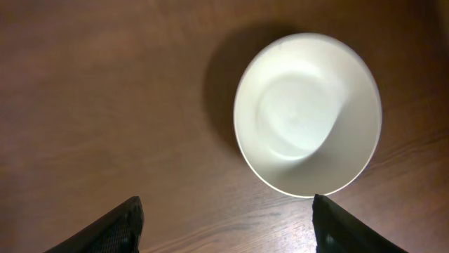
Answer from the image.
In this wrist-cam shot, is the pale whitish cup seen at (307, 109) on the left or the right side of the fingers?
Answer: right
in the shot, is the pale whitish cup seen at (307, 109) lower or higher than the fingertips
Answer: higher
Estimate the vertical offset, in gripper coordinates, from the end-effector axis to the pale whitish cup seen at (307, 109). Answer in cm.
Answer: down: 4.9
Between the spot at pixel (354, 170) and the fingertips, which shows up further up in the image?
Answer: the spot at pixel (354, 170)
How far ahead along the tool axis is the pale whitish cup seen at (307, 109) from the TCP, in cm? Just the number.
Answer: 24.9
